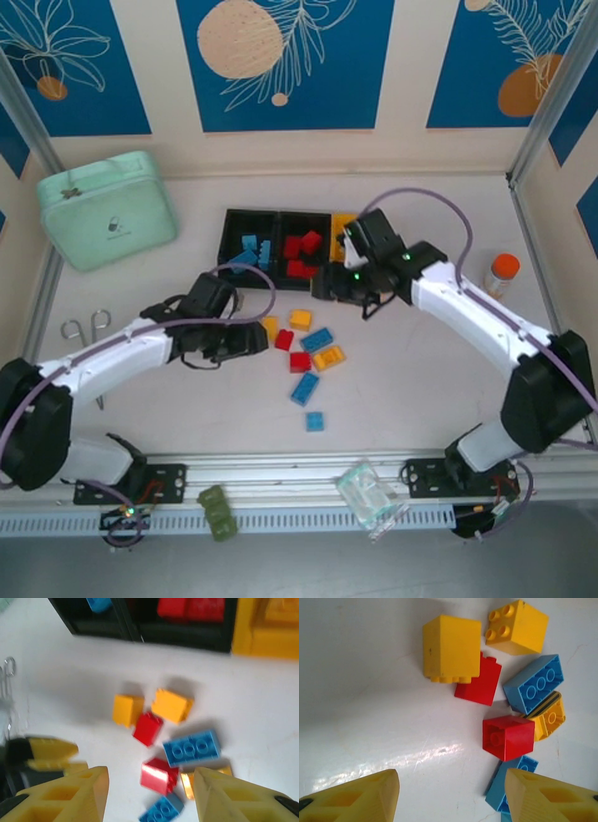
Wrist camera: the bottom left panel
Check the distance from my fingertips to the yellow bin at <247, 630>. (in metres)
0.146
